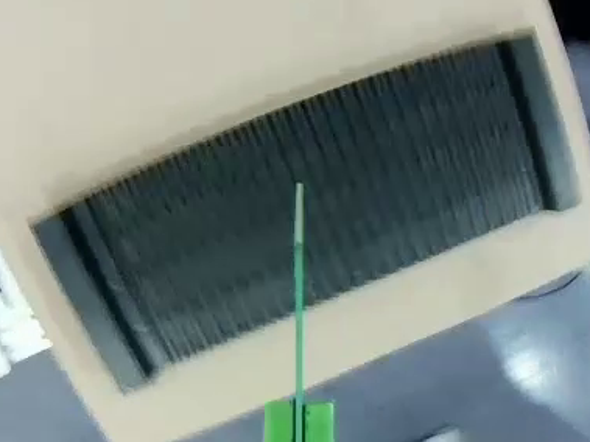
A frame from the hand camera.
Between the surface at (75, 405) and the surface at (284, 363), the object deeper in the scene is the surface at (75, 405).
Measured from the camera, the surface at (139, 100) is 18.9 in away.
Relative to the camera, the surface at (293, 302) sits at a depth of 20.1 in.
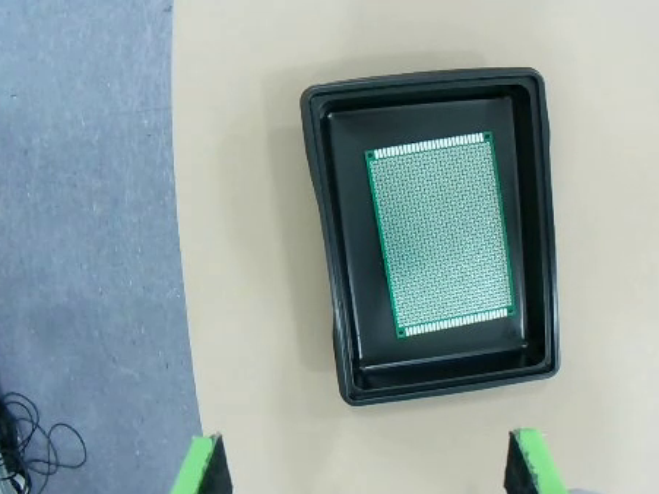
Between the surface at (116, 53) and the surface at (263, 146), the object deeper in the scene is the surface at (116, 53).
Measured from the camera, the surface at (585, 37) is 11.9 in away.
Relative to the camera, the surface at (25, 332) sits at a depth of 50.1 in.
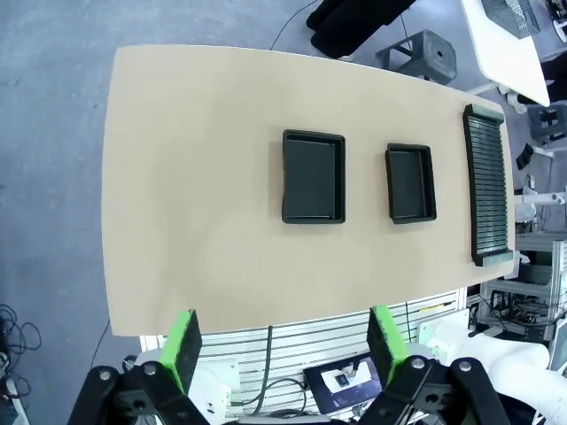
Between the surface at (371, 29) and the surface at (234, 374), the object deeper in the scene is the surface at (371, 29).
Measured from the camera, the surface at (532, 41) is 42.0 in away.
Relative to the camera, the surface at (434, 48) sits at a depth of 55.2 in.
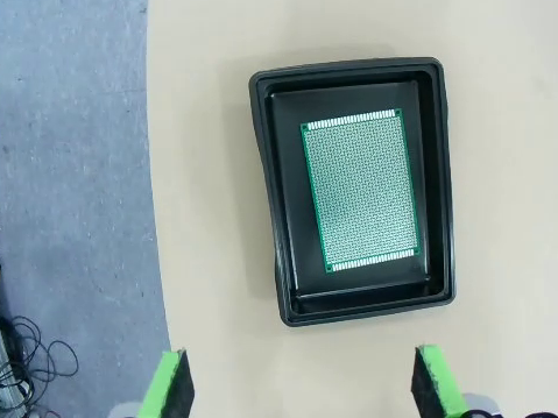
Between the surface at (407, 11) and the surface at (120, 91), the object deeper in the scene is the surface at (120, 91).
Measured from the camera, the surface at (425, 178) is 12.5 in away.
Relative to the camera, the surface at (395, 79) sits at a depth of 11.8 in.
